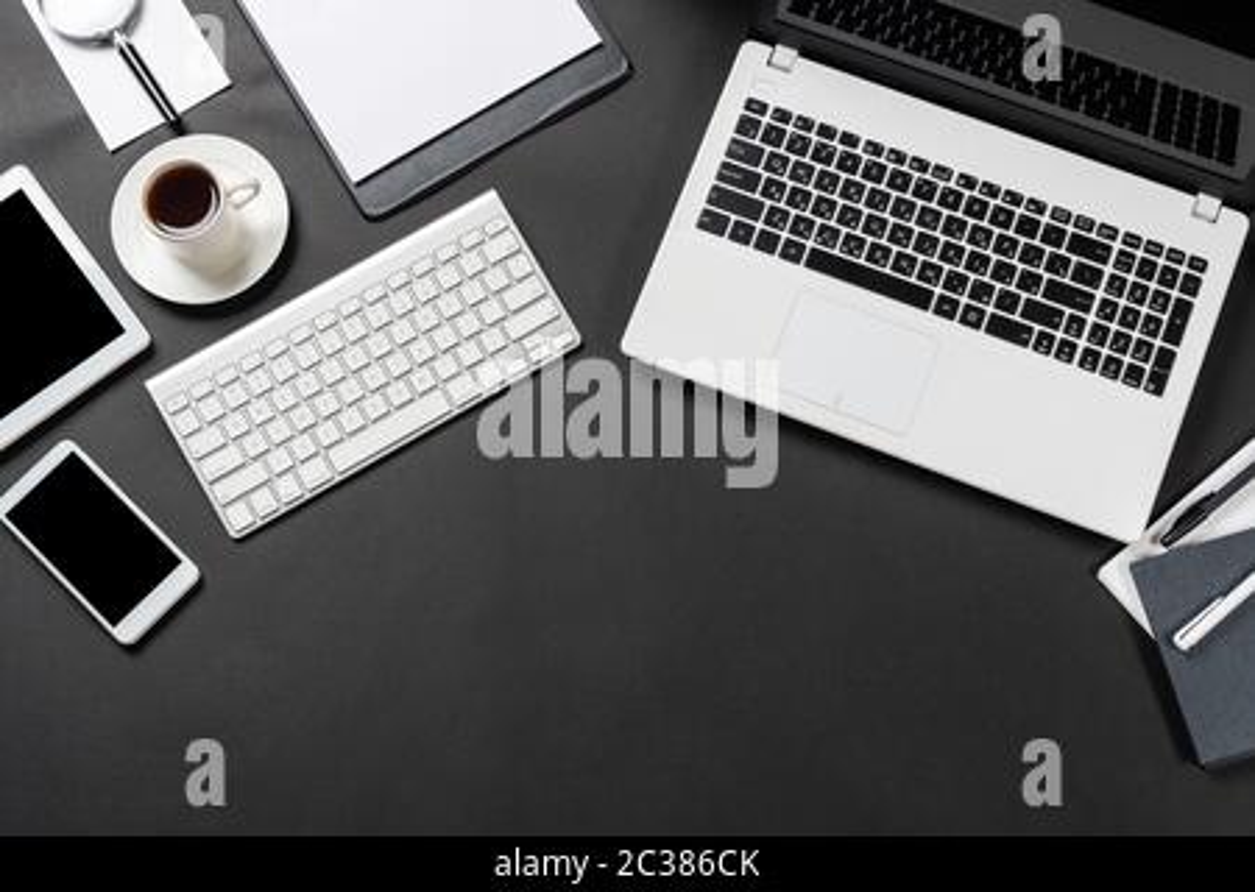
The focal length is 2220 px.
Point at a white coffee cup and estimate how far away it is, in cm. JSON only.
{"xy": [199, 216], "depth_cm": 149.5}
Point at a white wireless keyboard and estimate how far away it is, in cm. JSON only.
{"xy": [366, 366], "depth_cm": 152.4}
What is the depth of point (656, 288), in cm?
151.6
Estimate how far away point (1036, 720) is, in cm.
151.2
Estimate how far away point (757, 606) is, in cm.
152.3
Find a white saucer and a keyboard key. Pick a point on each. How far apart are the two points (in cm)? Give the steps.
White saucer: at (252, 218), depth ~ 153.6 cm
Keyboard key: at (868, 280), depth ~ 151.6 cm
Difference across the image ~ 42.7 cm
Depth difference = 153.6 - 151.6 = 2.0 cm
Total distance = sqrt(difference across the image**2 + depth difference**2) = sqrt(42.7**2 + 2.0**2) = 42.7 cm
